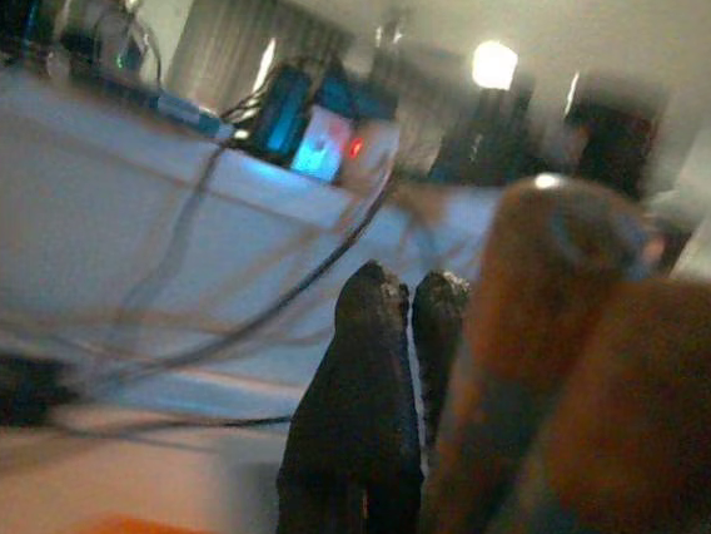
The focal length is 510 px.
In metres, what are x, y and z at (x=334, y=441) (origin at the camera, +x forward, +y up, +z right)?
(0.062, -0.021, -0.002)

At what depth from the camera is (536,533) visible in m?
0.064

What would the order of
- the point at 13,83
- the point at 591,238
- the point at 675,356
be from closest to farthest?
the point at 675,356 → the point at 591,238 → the point at 13,83

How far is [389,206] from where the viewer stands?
0.450 m

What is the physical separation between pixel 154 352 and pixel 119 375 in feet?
0.104

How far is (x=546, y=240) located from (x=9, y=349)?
0.433 meters

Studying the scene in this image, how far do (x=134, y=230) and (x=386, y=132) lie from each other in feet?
0.763

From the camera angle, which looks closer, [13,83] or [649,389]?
[649,389]

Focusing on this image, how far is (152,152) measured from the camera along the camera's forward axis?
374mm

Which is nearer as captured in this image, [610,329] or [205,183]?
[610,329]

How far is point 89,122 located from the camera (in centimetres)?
35.5

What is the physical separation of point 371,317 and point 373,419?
19 mm

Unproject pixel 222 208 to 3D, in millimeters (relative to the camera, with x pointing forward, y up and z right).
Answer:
(411, 47, -108)

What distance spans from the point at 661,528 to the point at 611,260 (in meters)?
0.037

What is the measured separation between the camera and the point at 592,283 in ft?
0.241

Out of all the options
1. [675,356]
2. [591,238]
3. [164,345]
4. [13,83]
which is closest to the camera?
[675,356]

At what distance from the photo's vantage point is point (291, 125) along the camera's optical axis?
47.4 centimetres

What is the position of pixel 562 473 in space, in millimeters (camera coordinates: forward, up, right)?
(63, -26, 26)

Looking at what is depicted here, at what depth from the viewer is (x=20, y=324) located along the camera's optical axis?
38.9cm

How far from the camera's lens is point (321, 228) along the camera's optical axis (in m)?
0.441

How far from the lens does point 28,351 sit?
39.3 cm

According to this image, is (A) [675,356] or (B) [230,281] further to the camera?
(B) [230,281]

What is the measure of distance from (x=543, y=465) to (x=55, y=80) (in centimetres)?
39.5
